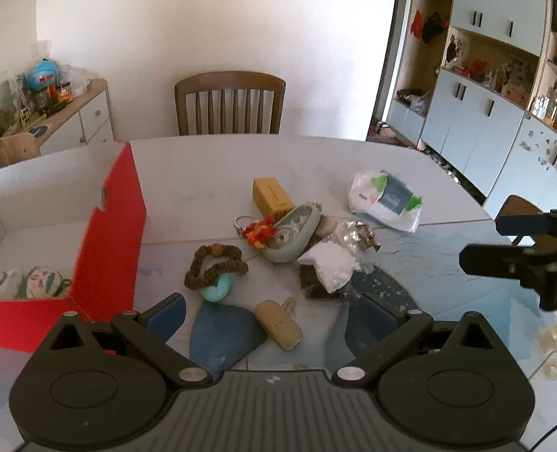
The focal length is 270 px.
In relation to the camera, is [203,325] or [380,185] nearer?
[203,325]

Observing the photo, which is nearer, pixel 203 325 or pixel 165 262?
pixel 203 325

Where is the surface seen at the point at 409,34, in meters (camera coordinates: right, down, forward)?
(1.431, -2.077, 2.106)

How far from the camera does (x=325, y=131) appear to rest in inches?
51.00

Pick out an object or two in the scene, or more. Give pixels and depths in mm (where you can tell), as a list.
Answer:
- wooden chair [230, 81]: 956 mm
- brown ring [214, 266]
- red box [110, 243]: 196 mm
- yellow box [272, 196]: 332 mm
- grey-green case [293, 232]: 292 mm

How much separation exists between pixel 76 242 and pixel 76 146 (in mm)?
622

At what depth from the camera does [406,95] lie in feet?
8.13

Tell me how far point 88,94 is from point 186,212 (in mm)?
887

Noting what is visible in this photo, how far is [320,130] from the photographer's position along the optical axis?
128.5 cm

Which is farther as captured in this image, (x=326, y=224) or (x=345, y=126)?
(x=345, y=126)

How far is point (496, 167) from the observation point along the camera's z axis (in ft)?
4.92

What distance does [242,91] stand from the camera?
1019 millimetres

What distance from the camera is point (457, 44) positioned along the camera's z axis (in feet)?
5.38

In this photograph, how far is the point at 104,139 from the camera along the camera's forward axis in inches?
35.47

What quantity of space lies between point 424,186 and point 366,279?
29.1 cm

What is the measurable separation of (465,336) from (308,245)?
23.7 centimetres

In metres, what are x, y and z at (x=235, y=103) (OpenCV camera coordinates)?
(-0.177, -0.518, 1.046)

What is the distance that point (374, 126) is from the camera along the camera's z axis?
2.74 metres
